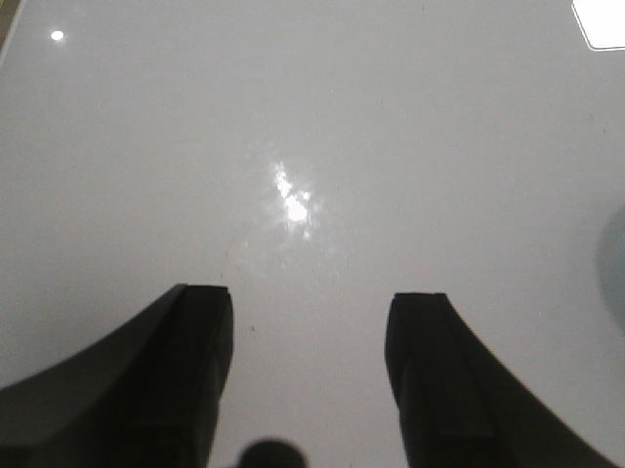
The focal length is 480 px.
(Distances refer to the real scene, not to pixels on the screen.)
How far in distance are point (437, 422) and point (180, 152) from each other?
1.371 feet

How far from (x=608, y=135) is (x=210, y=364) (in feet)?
1.490

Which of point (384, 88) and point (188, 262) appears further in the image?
point (384, 88)

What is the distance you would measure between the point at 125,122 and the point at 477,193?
0.343m

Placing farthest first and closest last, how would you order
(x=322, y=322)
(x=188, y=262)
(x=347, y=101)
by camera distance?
(x=347, y=101) > (x=188, y=262) > (x=322, y=322)

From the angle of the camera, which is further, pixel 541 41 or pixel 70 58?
pixel 70 58

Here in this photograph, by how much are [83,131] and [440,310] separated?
46.3 cm

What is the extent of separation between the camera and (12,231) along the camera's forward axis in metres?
0.425

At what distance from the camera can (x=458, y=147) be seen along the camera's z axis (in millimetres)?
437

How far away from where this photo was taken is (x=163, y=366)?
3.49 inches

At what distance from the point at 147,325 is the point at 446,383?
0.057 metres

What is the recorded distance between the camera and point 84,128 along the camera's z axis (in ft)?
1.575

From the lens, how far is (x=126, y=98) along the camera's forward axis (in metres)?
0.496

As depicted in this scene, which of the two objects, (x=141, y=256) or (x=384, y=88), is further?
(x=384, y=88)

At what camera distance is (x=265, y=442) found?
12.81 inches

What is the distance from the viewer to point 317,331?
361 millimetres

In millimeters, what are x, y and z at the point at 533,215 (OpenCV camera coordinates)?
(182, 3, 398)

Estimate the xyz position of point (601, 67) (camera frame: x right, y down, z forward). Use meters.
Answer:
(0.281, -0.142, 0.472)

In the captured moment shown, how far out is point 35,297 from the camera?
0.391 m

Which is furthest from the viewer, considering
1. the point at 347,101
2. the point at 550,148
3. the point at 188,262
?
the point at 347,101

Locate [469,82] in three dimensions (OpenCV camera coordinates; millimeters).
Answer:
(154, -128, 475)

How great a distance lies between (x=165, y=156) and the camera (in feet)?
1.495

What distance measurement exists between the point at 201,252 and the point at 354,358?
15.3 centimetres
